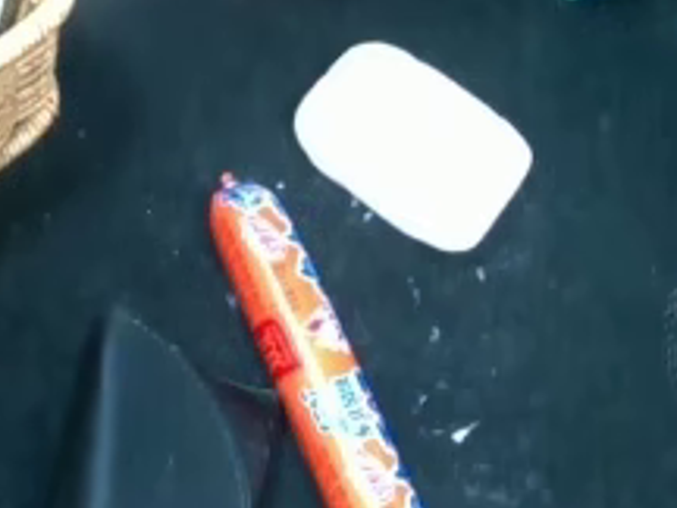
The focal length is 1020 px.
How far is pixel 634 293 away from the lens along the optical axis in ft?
1.376

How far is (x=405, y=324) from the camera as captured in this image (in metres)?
0.381

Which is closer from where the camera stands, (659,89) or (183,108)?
(183,108)

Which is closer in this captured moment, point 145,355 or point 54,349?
point 145,355

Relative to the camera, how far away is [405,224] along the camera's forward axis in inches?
15.72

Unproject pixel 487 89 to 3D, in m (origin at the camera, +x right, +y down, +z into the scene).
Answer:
(0.060, -0.068, 0.445)

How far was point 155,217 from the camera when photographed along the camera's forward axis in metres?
0.370

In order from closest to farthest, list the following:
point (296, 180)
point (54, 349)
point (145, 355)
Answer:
point (145, 355)
point (54, 349)
point (296, 180)

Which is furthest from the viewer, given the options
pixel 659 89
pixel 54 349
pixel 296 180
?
pixel 659 89

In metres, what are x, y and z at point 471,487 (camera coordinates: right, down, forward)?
(0.046, 0.082, 0.358)

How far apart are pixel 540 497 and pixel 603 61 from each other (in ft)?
0.677

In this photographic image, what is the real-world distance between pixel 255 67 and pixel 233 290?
0.331 ft

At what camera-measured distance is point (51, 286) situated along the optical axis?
34.6cm

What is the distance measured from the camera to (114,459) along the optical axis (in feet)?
0.934

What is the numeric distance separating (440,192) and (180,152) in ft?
0.336

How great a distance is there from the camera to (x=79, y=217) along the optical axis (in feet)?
1.186

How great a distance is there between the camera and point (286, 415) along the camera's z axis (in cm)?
34.2

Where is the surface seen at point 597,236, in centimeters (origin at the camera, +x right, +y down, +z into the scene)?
(10.2, -0.6, 42.7)

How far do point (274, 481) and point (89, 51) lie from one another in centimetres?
18.3

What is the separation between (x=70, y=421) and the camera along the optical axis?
0.303 meters

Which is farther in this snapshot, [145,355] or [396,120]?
[396,120]

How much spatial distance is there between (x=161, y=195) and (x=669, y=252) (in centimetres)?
20.9

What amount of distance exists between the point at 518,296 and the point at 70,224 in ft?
0.566
